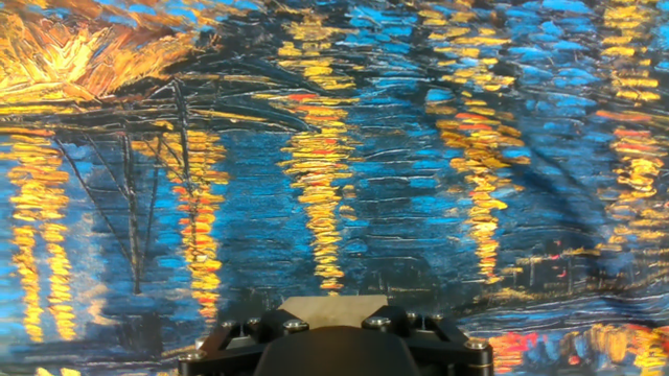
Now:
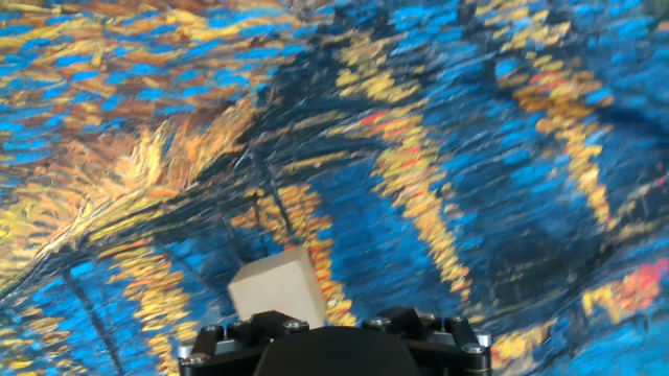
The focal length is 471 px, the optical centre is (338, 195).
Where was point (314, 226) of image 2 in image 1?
[210, 177]
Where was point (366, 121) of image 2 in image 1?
[294, 97]
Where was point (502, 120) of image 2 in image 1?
[421, 144]
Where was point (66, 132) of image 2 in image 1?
[12, 3]
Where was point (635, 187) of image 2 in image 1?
[527, 254]
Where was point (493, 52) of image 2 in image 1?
[431, 78]
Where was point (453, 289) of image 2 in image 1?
[322, 286]
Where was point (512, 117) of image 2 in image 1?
[431, 145]
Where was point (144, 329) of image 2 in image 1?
[15, 216]
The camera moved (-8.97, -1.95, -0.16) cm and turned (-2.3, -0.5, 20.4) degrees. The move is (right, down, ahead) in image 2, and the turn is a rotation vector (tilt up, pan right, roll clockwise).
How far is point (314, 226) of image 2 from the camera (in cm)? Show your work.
In image 1: (210, 177)
Lens distortion: small
Without the rotation = (210, 177) rotated by (2.3, 0.5, -20.4) degrees = (213, 203)
Parallax in x = 213 − 314 = -101 px
Pixels from centre = 213 − 338 = -125 px
Depth = (focal length × move right − pixels from centre × move ahead) / parallax = (471 × (-8.97) − (-125) × (-0.16)) / (-101) = (-4224.87 − 20) / (-101) = -4244.87 / (-101) = 42.0 cm
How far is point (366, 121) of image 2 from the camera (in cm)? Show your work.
In image 1: (294, 97)
Lens distortion: small
Without the rotation = (294, 97) rotated by (2.3, 0.5, -20.4) degrees = (263, 99)
Parallax in x = 263 − 366 = -103 px
Pixels from centre = 263 − 338 = -75 px
Depth = (focal length × move right − pixels from centre × move ahead) / parallax = (471 × (-8.97) − (-75) × (-0.16)) / (-103) = (-4224.87 − 12) / (-103) = -4236.87 / (-103) = 41.1 cm
